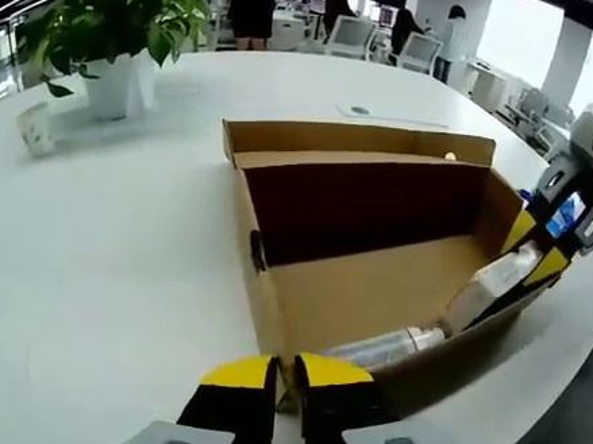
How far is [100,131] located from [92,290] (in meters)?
0.345

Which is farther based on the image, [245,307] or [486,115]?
[486,115]

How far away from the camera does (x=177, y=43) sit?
1.240 feet

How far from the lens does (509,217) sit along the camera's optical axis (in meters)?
0.261

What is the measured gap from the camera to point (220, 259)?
25.4cm

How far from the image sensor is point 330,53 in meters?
2.311

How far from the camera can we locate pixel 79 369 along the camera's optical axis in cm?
15.4

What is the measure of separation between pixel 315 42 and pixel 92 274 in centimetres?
302.7

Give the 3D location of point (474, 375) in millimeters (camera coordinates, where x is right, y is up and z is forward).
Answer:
(162, -137, 193)

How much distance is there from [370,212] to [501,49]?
5818mm

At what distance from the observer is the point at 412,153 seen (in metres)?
0.422

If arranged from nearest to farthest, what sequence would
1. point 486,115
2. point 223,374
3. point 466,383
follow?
point 223,374, point 466,383, point 486,115

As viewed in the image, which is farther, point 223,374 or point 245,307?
point 245,307

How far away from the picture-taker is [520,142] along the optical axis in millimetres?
717

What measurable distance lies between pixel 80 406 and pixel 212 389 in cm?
16.8

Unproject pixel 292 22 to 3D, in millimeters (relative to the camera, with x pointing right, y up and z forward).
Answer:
(-28, 2159, 2539)

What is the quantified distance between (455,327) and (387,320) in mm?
61

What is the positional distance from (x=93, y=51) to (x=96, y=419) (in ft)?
1.566

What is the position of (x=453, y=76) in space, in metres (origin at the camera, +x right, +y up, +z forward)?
(2.272, 2.117, 3.290)

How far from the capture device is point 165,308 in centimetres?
21.0

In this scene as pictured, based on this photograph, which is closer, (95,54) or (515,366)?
(515,366)

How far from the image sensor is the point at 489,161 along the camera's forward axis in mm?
290

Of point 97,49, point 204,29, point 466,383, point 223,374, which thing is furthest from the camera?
point 204,29
